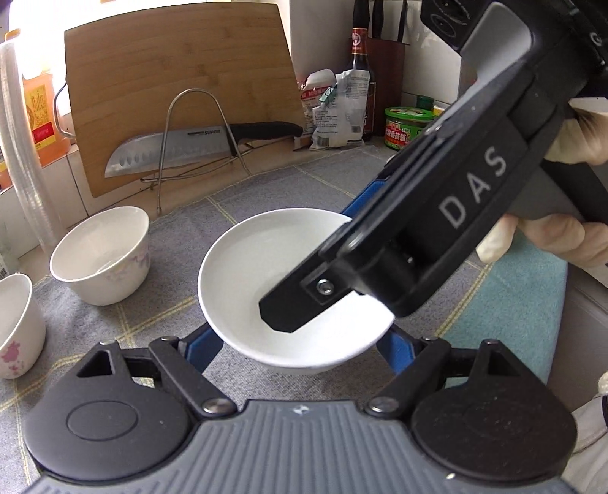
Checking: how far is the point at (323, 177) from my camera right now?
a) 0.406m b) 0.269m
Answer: a)
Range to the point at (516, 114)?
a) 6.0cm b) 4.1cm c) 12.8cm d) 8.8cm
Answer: b)
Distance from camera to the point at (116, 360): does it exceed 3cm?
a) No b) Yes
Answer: b)
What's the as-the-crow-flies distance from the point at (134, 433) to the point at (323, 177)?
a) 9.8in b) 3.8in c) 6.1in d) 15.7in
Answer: d)
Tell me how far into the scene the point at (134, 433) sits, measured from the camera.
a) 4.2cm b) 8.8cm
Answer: a)
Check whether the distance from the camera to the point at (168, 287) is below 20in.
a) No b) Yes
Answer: b)
